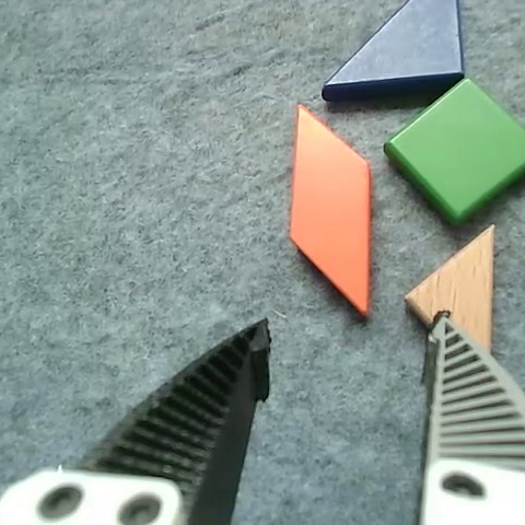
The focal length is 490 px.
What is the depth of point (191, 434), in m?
0.09
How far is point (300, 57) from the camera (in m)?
0.18
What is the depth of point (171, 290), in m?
0.17
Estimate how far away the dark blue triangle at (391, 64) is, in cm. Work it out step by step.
Physical size ≈ 2.6 cm
Opposite edges: (387, 21), (394, 96)
Size in the image = √((394 - 387)² + (96 - 21)²) = 75 px
Depth = focal length × physical size / size in the image = 490 × 2.6 / 75 = 17.0 cm
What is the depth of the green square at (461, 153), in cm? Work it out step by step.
Physical size ≈ 3.5 cm
Opposite edges: (419, 188), (508, 114)
Size in the image = √((508 - 419)² + (188 - 114)²) = 116 px
Depth = focal length × physical size / size in the image = 490 × 3.5 / 116 = 14.8 cm
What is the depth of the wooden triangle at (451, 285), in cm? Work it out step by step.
Physical size ≈ 2.2 cm
Opposite edges: (416, 285), (493, 287)
Size in the image = √((493 - 416)² + (287 - 285)²) = 77 px
Depth = focal length × physical size / size in the image = 490 × 2.2 / 77 = 14.0 cm
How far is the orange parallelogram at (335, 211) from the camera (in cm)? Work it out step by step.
Physical size ≈ 2.6 cm
Opposite edges: (291, 211), (371, 211)
Size in the image = 371 - 291 = 80 px
Depth = focal length × physical size / size in the image = 490 × 2.6 / 80 = 15.9 cm
